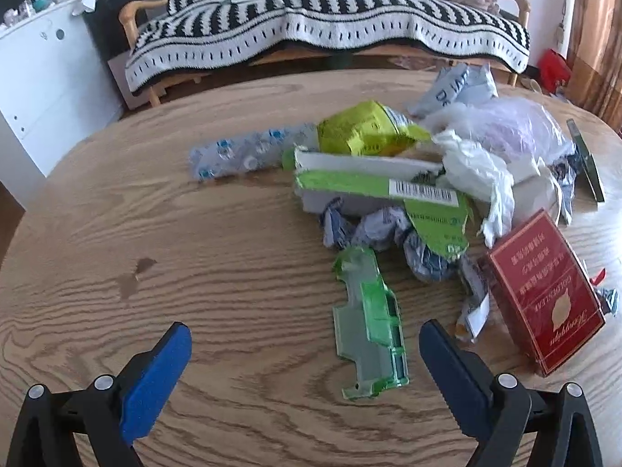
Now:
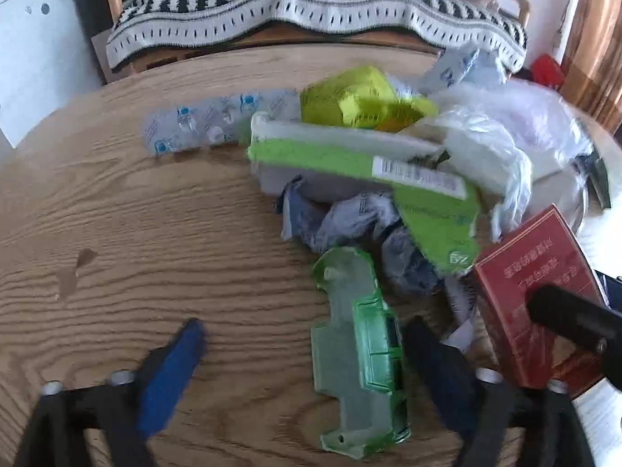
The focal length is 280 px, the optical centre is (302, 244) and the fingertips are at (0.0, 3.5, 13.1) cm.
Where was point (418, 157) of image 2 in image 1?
[422, 173]
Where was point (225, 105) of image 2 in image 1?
[258, 139]
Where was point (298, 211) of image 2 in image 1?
[338, 224]
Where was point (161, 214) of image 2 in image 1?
[209, 229]
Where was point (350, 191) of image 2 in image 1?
[375, 207]
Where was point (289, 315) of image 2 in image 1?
[316, 301]
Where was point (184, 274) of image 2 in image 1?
[233, 273]
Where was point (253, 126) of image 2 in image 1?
[297, 159]
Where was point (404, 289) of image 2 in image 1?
[423, 274]
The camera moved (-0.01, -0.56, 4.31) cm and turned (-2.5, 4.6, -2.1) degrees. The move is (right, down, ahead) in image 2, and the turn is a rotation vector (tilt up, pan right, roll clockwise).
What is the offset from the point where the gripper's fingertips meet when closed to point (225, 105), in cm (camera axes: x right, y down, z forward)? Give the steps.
In image 1: (258, 139)
Lens distortion: too large to triangulate
Depth by eye ≈ 15.7 cm
Right of the camera ≈ -4.9 cm
Down from the camera ≈ -8.8 cm
From the fingertips = (right, down, depth) − fingertips = (-4.9, -8.8, 15.7) − (0.0, 3.5, 13.1) = (-4.9, -12.3, 2.6) cm
If I closed now, would that point be between the fingertips? no
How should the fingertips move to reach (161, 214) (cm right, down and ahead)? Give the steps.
In image 1: (209, 229)
Lens distortion: too large to triangulate
Depth by eye ≈ 15.3 cm
Right of the camera ≈ -8.5 cm
Down from the camera ≈ -1.8 cm
From the fingertips = (right, down, depth) − fingertips = (-8.5, -1.8, 15.3) − (0.0, 3.5, 13.1) = (-8.5, -5.3, 2.2) cm
If I closed now, would that point be between the fingertips? no
